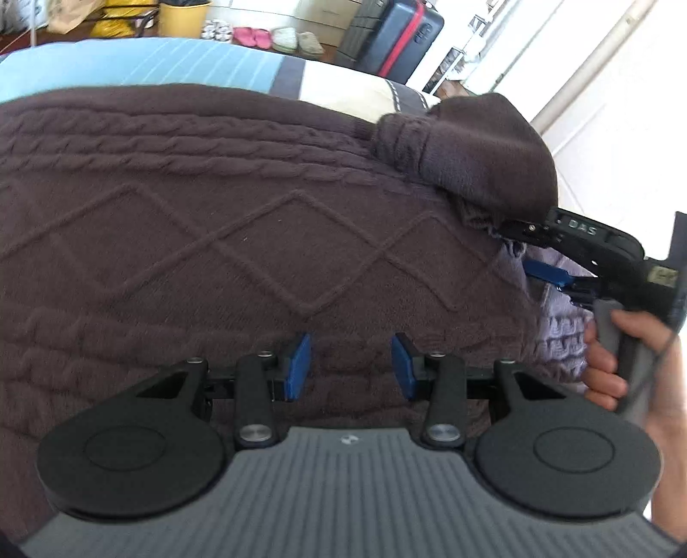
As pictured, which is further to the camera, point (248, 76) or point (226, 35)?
point (226, 35)

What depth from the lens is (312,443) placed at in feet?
0.198

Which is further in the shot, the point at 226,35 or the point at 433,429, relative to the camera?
the point at 226,35

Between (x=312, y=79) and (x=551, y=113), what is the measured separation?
1853 millimetres

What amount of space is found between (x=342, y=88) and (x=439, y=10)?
3.250 ft

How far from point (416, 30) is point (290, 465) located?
1146 millimetres

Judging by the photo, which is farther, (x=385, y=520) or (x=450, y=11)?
(x=450, y=11)

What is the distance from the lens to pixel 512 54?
1.914 m

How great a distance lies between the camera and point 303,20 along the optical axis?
51.55 inches

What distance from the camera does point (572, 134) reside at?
1.334 m

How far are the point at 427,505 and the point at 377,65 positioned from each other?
3.712 ft

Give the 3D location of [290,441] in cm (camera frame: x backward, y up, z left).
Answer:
(-6.0, -3.5, 1.2)

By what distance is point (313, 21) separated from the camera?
1.325 metres

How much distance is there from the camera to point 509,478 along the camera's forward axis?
0.151 feet

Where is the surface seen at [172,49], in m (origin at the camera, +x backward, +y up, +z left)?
(-0.275, 0.277, 0.213)

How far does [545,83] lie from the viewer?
1760 millimetres

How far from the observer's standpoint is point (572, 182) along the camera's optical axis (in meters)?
1.357
